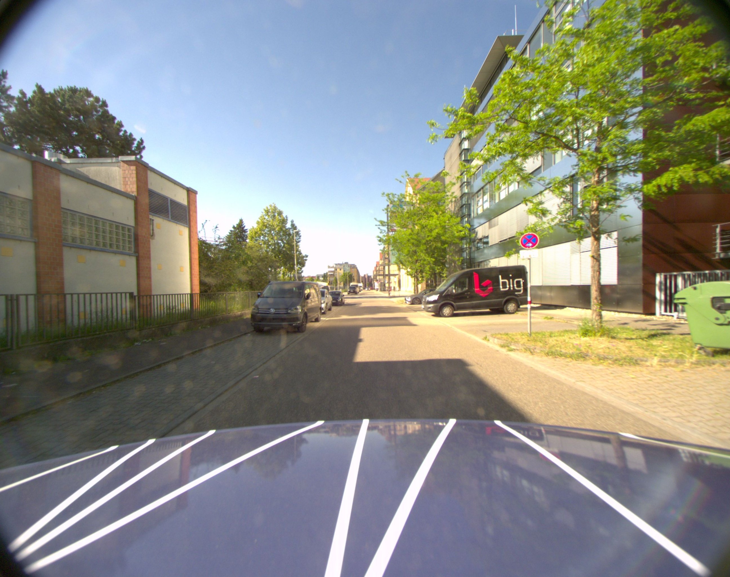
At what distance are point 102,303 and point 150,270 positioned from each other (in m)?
2.23

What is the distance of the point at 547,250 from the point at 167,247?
62.8 feet

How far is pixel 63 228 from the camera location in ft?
23.2

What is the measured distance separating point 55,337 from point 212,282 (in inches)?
424

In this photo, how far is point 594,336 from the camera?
6112mm

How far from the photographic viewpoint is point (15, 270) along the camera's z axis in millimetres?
6049

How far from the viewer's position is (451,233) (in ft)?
88.6

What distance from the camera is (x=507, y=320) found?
11.7 metres

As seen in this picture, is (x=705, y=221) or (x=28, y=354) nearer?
(x=28, y=354)

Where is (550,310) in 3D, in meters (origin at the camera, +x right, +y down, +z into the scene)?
(10.02, 1.02, 13.93)

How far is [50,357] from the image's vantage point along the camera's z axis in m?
5.38

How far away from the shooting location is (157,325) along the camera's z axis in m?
8.32

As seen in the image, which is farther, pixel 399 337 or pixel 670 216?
pixel 670 216

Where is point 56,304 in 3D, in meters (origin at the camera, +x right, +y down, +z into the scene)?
(-8.16, 0.36, 6.75)

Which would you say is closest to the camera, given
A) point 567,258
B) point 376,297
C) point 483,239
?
point 567,258

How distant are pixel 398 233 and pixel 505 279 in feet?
43.3

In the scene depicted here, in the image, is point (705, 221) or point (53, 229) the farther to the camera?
point (705, 221)

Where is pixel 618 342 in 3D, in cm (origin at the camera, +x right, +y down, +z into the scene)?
(645, 131, 656)

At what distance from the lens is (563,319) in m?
10.4

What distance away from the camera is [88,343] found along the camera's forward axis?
622cm

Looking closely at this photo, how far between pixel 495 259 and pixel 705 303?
1680 cm

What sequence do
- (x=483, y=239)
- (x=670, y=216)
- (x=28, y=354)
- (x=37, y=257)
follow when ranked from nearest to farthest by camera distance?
1. (x=28, y=354)
2. (x=37, y=257)
3. (x=670, y=216)
4. (x=483, y=239)

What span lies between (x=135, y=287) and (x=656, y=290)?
18992mm
